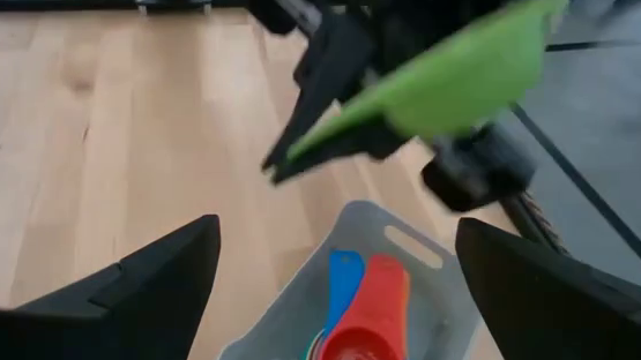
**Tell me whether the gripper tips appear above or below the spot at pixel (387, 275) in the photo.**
above

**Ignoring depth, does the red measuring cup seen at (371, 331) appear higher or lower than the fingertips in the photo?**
lower

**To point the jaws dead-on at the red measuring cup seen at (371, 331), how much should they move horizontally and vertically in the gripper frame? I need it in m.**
right 0.042 m; down 0.157 m

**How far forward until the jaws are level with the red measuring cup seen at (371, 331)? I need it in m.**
roughly 0.123 m

